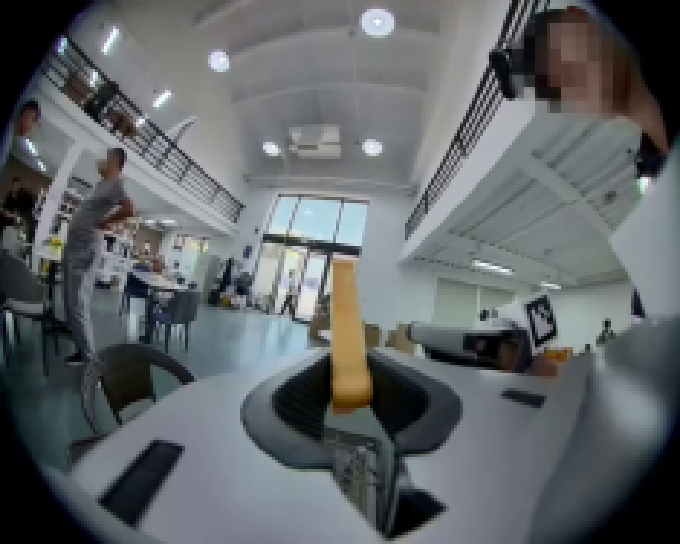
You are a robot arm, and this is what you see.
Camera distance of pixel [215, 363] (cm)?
152 cm
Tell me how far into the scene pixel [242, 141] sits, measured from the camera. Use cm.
409 cm
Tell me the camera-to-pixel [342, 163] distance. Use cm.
489 cm
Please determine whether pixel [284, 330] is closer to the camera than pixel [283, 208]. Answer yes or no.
Yes
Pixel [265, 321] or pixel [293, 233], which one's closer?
Pixel [265, 321]
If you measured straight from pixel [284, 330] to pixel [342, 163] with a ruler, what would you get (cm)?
549 cm
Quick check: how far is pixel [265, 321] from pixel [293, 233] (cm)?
293 cm
